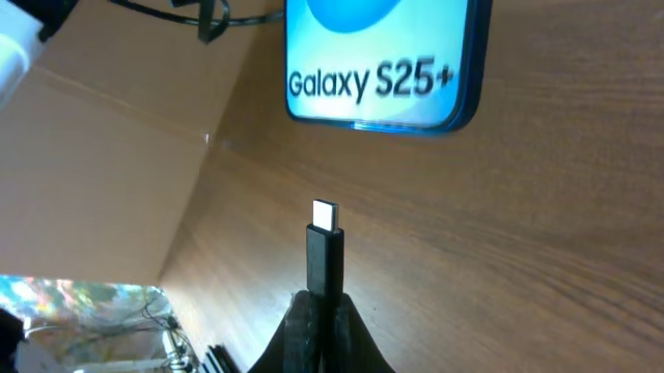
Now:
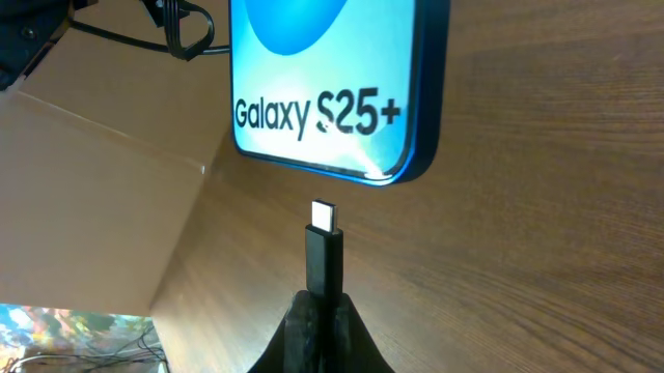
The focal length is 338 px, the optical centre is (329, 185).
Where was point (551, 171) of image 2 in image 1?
[583, 135]
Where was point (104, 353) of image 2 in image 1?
[108, 323]
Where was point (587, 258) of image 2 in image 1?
[620, 220]
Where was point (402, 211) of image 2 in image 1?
[424, 178]
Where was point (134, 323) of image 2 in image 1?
[136, 294]
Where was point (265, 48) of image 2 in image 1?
moved
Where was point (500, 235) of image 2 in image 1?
[529, 199]
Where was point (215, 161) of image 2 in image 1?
[219, 129]
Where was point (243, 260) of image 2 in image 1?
[255, 229]
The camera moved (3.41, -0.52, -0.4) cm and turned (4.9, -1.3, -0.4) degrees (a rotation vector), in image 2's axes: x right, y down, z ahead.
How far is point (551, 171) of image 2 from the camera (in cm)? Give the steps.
Same point in image 1: (583, 135)
Lens distortion: small
Corrected for the turn = (583, 135) rotated by (-4.9, 1.3, 0.4) degrees = (593, 165)
Disparity in x = 593 - 551 = 42 px
Pixels from centre = 593 - 329 = 264 px
Depth = (focal length × move right - pixels from centre × move ahead) / disparity = (338 × 3.41 - 264 × (-0.4)) / 42 = (1152.58 - (-105.6)) / 42 = 1258.18 / 42 = 30.0 cm
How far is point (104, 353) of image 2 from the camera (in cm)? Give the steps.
Same point in image 1: (108, 323)
Lens distortion: small
Corrected for the turn = (108, 323) rotated by (-4.9, 1.3, 0.4) degrees = (109, 354)
Disparity in x = 109 - 104 = 5 px, too small to triangulate
Estimated depth ≈ 205.6 cm
